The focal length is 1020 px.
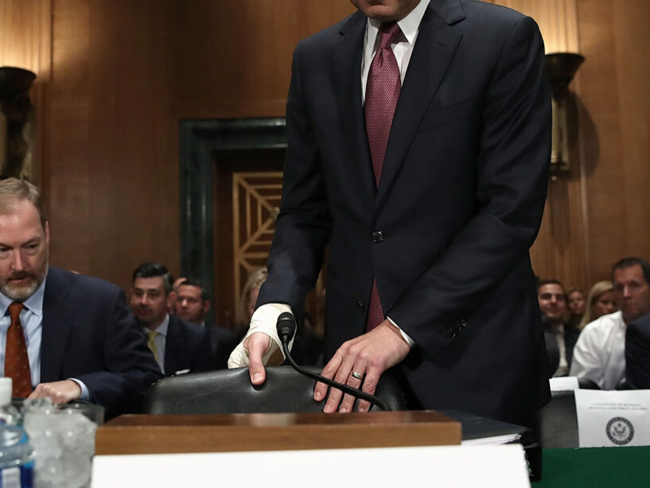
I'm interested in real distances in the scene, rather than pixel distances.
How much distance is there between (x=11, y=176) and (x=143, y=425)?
20.8ft

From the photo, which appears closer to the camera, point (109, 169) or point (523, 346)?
point (523, 346)

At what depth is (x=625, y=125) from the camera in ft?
23.2

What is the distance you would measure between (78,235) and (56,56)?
1264 mm

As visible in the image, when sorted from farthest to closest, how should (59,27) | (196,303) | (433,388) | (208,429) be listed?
(59,27) > (196,303) > (433,388) > (208,429)

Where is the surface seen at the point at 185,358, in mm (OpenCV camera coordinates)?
(-725, 589, 5286)

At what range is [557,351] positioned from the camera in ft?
15.0

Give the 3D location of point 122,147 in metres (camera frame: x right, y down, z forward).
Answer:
(-1.40, -0.67, 7.00)

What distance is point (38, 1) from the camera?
6.99 metres

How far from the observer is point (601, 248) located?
6985mm

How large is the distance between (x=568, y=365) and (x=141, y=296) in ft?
7.71

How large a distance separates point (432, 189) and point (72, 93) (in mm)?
5830

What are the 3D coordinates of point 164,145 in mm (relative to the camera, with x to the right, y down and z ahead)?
(-1112, -685, 7016)

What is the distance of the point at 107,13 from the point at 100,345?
4.89 m

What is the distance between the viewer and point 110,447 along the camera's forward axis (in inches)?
33.5

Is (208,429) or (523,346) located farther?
(523,346)

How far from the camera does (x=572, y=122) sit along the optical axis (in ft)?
22.8

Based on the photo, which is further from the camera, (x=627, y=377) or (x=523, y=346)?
(x=627, y=377)

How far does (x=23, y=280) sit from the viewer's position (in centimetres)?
256

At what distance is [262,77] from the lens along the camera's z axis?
7.05 metres

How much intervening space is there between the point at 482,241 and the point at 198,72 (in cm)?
580

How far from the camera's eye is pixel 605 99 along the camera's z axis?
23.2ft

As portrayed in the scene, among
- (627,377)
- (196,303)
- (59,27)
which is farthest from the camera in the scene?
(59,27)
